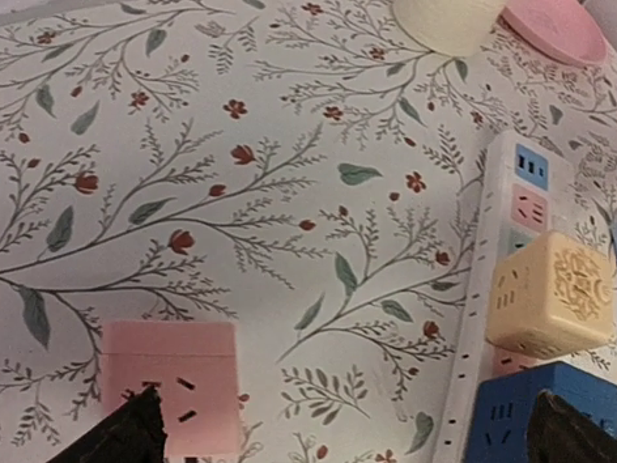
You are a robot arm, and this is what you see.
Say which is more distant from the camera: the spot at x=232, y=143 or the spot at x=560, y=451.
the spot at x=232, y=143

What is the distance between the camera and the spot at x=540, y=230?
approx. 29.3 centimetres

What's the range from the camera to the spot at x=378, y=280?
approx. 28.1 centimetres

